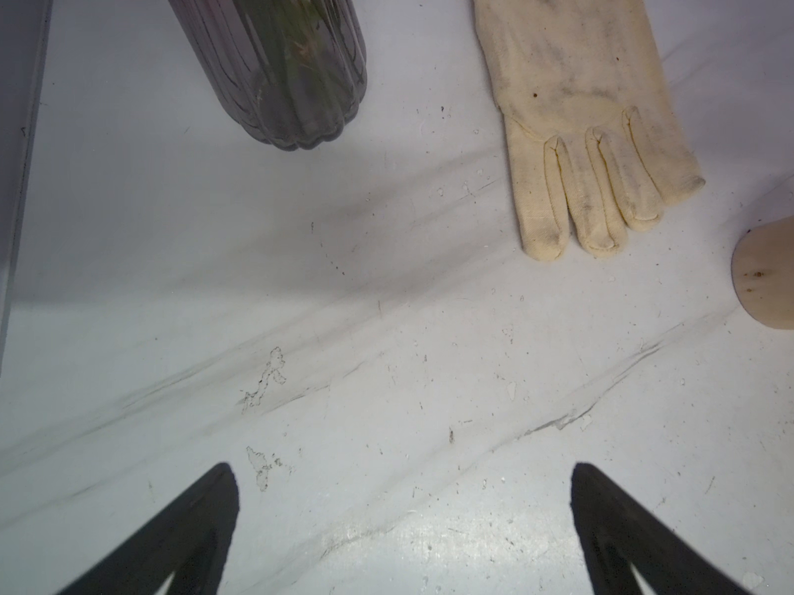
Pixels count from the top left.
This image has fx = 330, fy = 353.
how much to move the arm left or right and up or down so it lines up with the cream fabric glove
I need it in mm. 142 millimeters right and 62 millimeters up
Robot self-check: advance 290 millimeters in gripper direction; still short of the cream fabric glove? No
